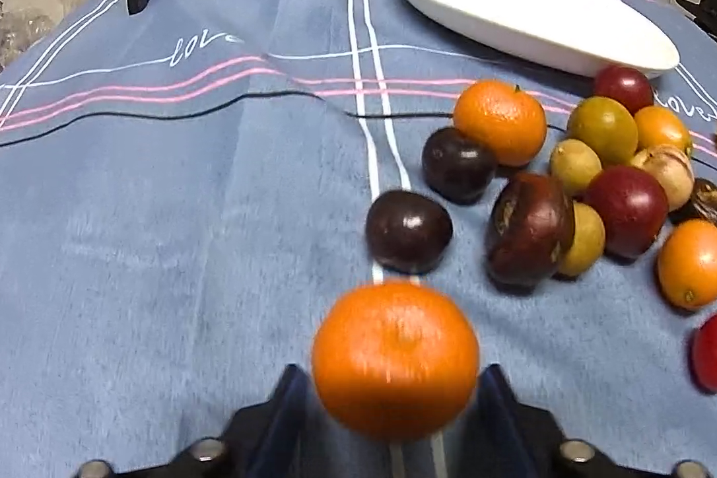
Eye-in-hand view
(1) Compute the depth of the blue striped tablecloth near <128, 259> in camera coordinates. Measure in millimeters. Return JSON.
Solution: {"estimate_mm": 140}
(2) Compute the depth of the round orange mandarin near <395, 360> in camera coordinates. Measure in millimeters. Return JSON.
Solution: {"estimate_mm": 93}
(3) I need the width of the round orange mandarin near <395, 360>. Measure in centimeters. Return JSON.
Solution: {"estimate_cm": 4.3}
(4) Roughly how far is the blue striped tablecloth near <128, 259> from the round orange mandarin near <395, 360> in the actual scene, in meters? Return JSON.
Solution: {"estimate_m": 0.120}
